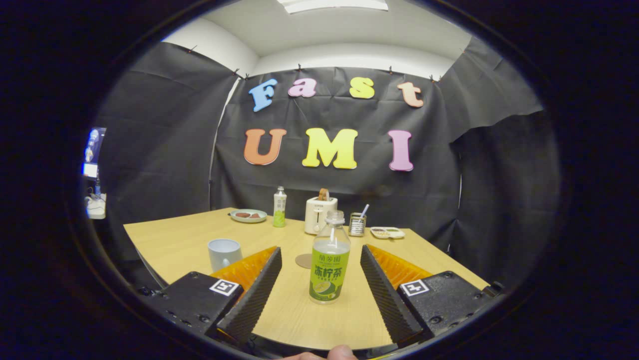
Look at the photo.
Prompt: The spot at pixel column 410, row 198 and the spot at pixel column 322, row 285: which is further from the camera?
Response: The spot at pixel column 410, row 198.

Prompt: Find the distance between the uncapped green-labelled juice bottle near column 329, row 267 and the camera. Don't use digits.
Response: Nineteen centimetres.

Prompt: Find the real distance, not the image one, between the spot at pixel column 289, row 264 and the uncapped green-labelled juice bottle near column 329, row 267. Don't use digits.
Response: Twenty-four centimetres.

Prompt: Is the spot at pixel column 327, row 134 less than 200 centimetres from the camera? Reply YES or NO.
Response: YES.

Prompt: Check whether the distance from the camera to the spot at pixel column 389, row 285 is below 20 centimetres. Reply YES or NO.
Response: YES.

Prompt: The spot at pixel column 289, row 264 or the spot at pixel column 418, row 272, farther from camera?
Response: The spot at pixel column 289, row 264.

